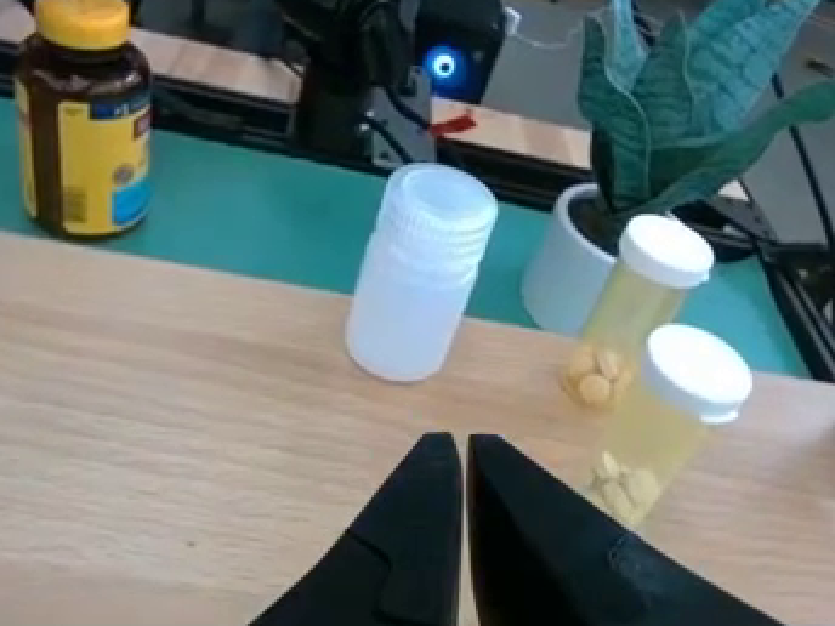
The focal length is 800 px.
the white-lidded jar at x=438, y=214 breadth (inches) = 1.2
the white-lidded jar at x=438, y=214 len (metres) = 0.066
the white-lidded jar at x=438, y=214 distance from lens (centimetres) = 21.1
